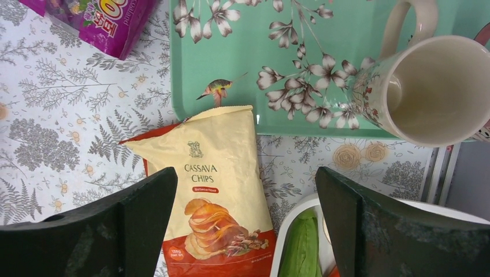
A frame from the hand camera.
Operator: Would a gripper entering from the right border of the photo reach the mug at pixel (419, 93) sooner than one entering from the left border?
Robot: Yes
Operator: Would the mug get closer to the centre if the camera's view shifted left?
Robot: No
